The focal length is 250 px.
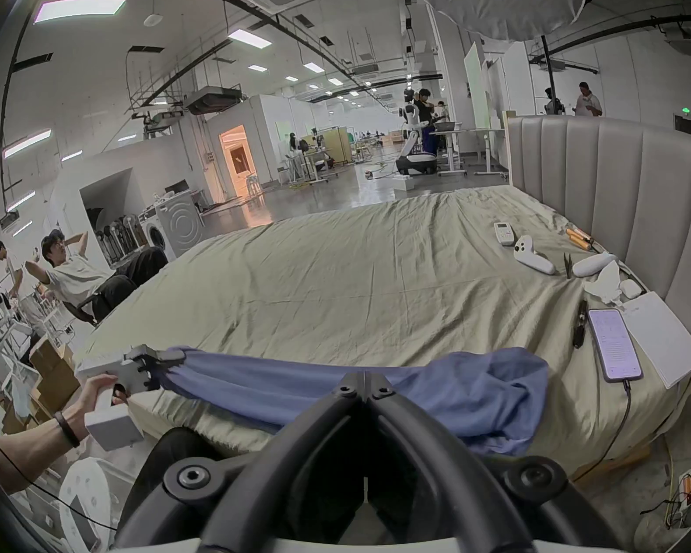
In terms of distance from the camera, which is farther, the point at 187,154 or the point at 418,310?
the point at 187,154

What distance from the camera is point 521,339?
33.0cm

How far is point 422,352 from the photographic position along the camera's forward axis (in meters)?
0.384

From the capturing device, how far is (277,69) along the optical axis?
5.259 metres

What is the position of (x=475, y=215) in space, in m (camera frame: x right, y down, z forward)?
(0.458, -0.217, 0.785)

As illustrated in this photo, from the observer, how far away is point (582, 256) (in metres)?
0.433

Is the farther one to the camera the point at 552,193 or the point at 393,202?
the point at 393,202

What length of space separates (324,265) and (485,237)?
48.4 cm

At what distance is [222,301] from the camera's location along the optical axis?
693mm

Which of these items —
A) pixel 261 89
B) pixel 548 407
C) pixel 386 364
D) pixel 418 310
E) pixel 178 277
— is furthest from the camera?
pixel 261 89

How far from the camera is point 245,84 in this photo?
212.34 inches

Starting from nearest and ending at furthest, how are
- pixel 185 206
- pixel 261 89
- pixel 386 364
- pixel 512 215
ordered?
pixel 386 364
pixel 512 215
pixel 185 206
pixel 261 89

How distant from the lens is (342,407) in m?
0.082

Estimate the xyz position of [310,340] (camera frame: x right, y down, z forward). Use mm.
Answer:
(-70, 125, 476)

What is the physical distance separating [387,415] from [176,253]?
3.127m

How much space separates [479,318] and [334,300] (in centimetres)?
31.6

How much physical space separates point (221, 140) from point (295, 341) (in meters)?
7.829

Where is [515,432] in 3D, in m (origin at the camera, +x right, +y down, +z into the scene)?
(0.192, 0.184, 0.205)

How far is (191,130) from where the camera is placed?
5474 mm

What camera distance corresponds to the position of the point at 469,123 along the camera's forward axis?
412.2 cm

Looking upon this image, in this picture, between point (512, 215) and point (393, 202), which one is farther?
point (393, 202)

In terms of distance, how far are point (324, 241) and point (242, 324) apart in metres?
0.438

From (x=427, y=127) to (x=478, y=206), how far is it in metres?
3.637
